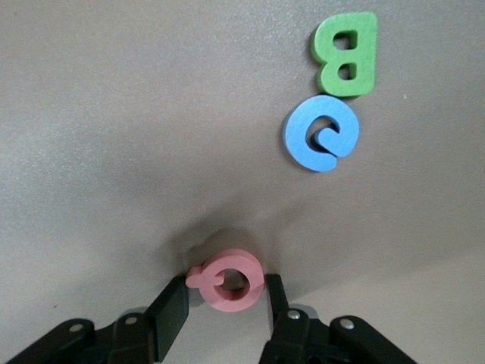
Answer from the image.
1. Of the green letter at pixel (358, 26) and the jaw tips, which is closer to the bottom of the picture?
The jaw tips.
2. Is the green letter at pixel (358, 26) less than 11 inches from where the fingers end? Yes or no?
Yes.
